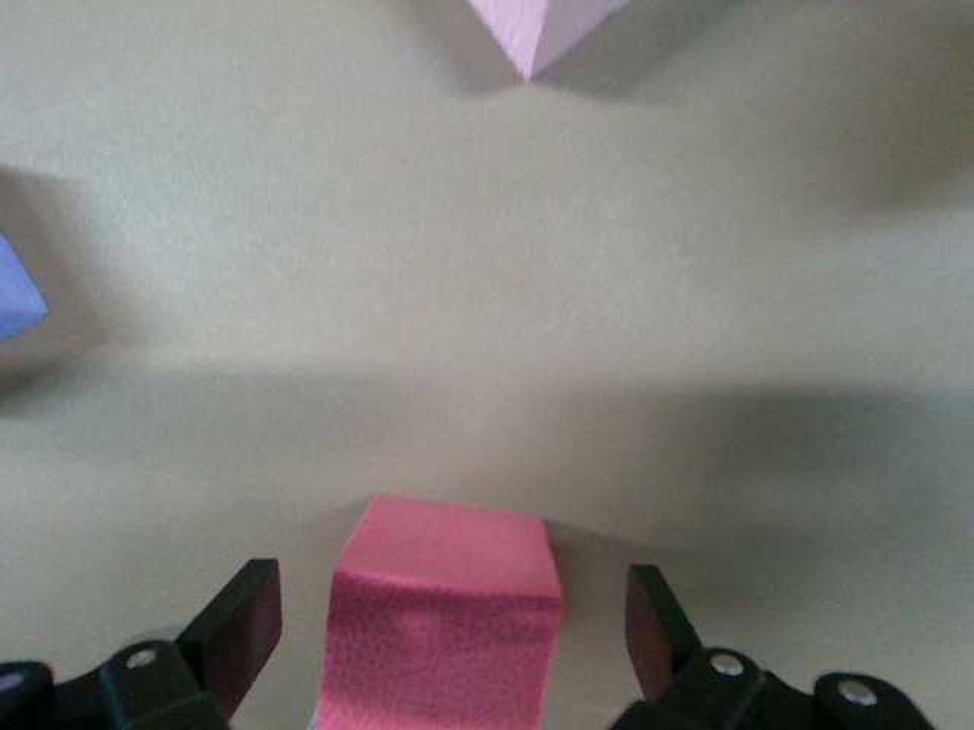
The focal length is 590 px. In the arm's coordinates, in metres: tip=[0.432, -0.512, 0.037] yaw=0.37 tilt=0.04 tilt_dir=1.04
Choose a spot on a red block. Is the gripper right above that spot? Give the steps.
Red block: at (443, 610)
Going straight down, the gripper lands at: (454, 594)
Offset right in the image ≈ -0.001 m
Offset up in the image ≈ 0.003 m
Image right, in the arm's axes = (cos(yaw), sin(yaw)) = (cos(0.37), sin(0.37)) = (0.932, 0.362)
Image up, in the arm's axes = (-sin(yaw), cos(yaw)) = (-0.362, 0.932)
Move = offset right · image right + offset up · image up = -0.001 · (0.932, 0.362) + 0.003 · (-0.362, 0.932) = (-0.002, 0.002) m
Goal = tip + move = (0.432, -0.512) + (-0.002, 0.002) = (0.430, -0.510) m
Distance to move = √((-0.002)² + 0.002²) = 0.003 m
Lined up (within 0.02 m)? 0.003 < 0.02, so yes
